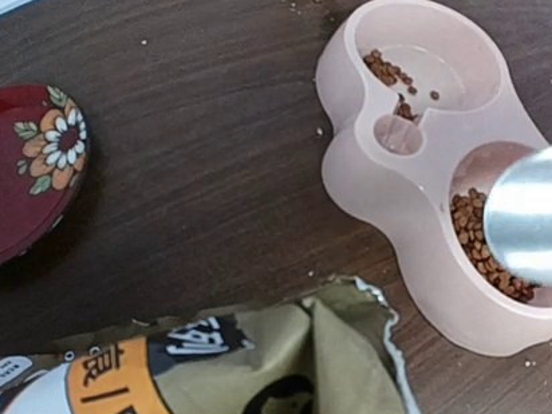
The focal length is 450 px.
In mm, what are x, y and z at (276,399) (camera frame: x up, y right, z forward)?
(-42, -1, 92)

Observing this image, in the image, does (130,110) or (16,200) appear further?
(130,110)

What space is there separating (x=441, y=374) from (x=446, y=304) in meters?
0.048

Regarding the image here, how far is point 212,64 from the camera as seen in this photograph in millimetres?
367

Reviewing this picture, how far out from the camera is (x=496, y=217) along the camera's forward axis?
0.528 feet

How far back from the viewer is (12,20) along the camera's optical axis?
1.284ft

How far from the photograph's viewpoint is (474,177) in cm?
31.2

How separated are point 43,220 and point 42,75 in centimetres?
15.3

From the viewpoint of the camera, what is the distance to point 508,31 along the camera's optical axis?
1.394ft

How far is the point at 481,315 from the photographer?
0.245 metres

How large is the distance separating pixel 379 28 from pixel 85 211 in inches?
10.79

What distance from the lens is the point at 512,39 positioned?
1.377ft

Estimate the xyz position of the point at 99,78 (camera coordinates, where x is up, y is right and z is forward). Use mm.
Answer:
(109, -151, 356)

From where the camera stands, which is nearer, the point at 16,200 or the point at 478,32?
the point at 16,200

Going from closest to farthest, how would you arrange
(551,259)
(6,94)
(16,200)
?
(551,259) < (16,200) < (6,94)

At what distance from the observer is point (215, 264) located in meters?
0.290

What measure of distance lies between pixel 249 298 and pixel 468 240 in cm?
15.4

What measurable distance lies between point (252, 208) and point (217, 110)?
8.9 cm

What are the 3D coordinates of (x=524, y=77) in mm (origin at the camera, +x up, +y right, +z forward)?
(137, 245, 394)

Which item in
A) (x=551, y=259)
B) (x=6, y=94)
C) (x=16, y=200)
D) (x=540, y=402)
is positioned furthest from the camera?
(x=6, y=94)

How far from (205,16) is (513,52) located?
312 mm

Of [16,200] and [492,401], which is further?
[16,200]

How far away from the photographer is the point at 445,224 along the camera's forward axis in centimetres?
25.4
